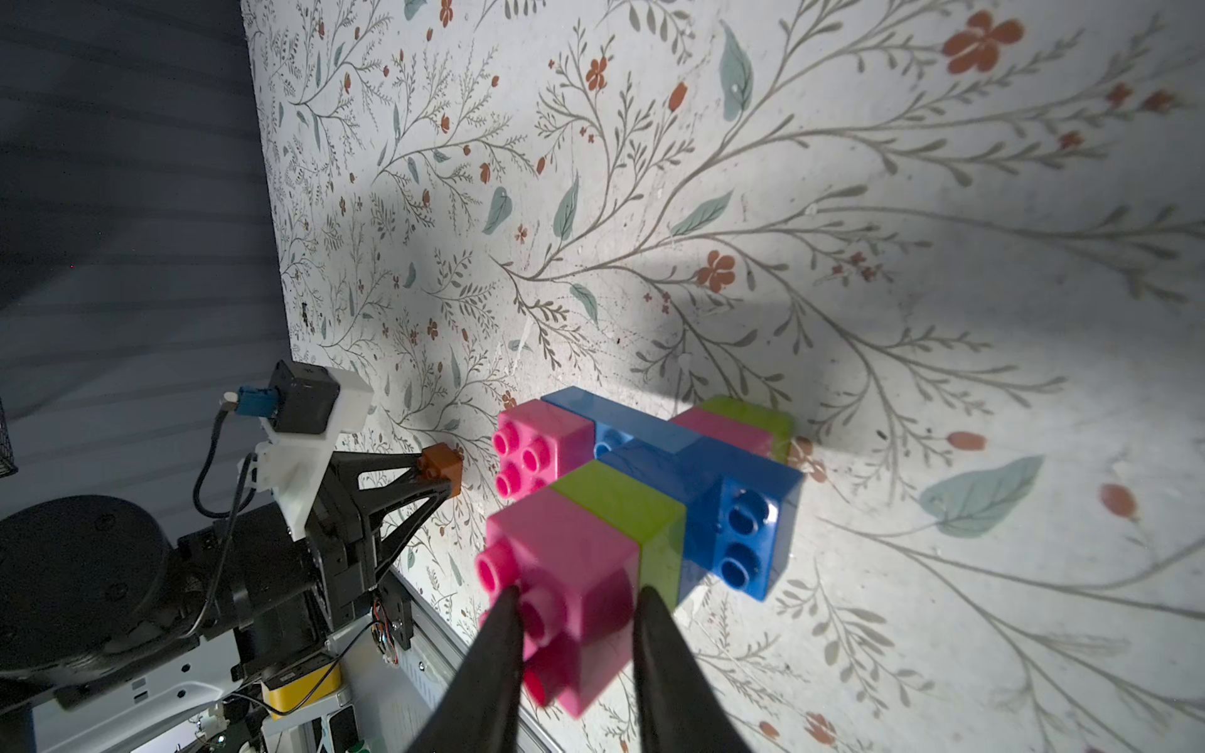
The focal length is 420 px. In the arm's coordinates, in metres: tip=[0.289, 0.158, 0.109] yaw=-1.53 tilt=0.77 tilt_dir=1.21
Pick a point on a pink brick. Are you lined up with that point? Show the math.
Pink brick: pixel (562, 562)
Going straight down, the gripper lands at: (587, 609)
Error right in the image ≈ 0.000 m
Error up in the image ≈ 0.014 m
Image right, in the arm's axes = (cos(yaw), sin(yaw)) = (cos(-1.53), sin(-1.53)) = (0.041, -0.999)
Image up, in the arm's axes = (-sin(yaw), cos(yaw)) = (0.999, 0.041)
Move = error right * image right + error up * image up = 0.000 * (0.041, -0.999) + 0.014 * (0.999, 0.041) = (0.014, 0.001) m
Goal = tip + move = (0.289, 0.158) + (0.014, 0.001) = (0.303, 0.159) m
Length of the move = sqrt(0.014^2 + 0.001^2) = 0.014 m
Lined up (within 0.02 m)? 0.014 < 0.02, so yes
